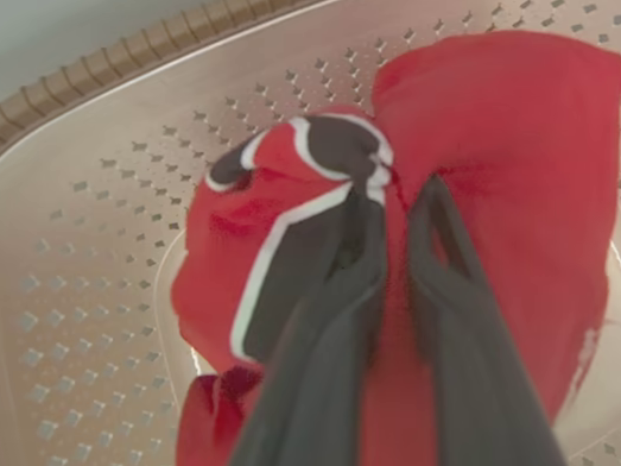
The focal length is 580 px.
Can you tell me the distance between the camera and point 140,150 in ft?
0.785

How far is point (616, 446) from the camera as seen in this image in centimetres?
28.9

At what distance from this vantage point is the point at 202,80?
0.715 ft

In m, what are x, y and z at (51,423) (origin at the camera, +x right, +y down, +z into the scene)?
(-0.085, 0.063, 0.222)

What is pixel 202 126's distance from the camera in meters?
0.243

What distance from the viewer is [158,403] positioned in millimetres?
274

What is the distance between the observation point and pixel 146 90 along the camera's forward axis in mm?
213

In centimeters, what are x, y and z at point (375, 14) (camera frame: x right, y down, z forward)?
(2.3, -8.0, 20.6)

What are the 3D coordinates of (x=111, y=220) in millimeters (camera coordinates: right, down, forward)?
(-79, -6, 255)

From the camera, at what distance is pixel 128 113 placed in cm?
21.9

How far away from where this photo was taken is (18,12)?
0.211 meters

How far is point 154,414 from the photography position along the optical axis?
0.883 ft

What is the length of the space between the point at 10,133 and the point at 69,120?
0.060ft
